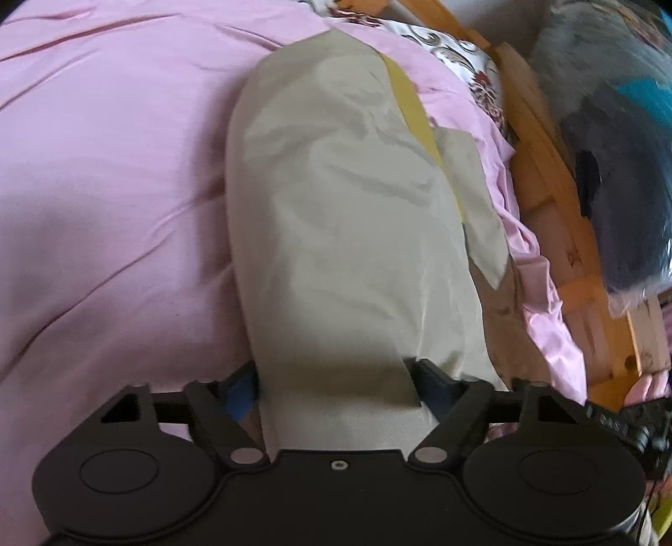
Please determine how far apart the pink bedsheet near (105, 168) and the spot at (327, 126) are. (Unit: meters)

0.121 meters

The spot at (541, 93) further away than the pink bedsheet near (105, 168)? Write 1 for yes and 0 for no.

1

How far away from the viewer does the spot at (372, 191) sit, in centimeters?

14.8 centimeters

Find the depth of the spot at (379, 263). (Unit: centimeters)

13.9 centimeters

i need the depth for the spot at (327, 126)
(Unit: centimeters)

15.0 centimeters

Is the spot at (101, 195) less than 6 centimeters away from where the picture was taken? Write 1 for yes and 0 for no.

0

